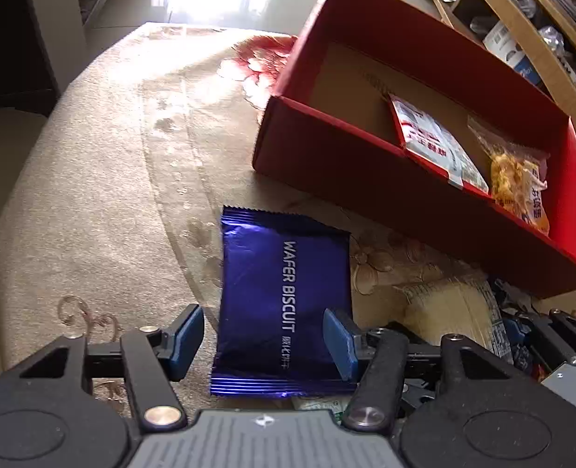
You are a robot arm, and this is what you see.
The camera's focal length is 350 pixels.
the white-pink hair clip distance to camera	no white-pink hair clip visible
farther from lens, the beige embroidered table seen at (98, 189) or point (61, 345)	the beige embroidered table seen at (98, 189)
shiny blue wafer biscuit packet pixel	(284, 300)
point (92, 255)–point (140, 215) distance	0.04m
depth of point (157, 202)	0.19m
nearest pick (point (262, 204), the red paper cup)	red paper cup not visible
